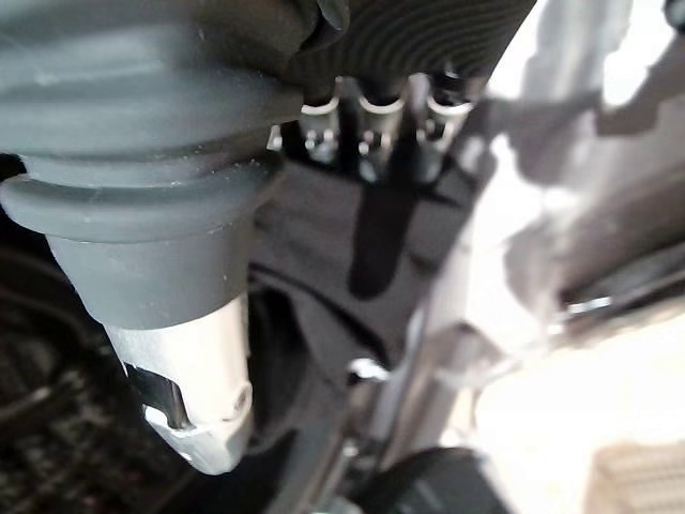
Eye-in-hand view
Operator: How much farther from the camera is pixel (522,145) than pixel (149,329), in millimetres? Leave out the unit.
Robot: 169
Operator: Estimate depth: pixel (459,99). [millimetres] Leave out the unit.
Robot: 107
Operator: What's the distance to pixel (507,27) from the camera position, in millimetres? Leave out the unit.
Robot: 71
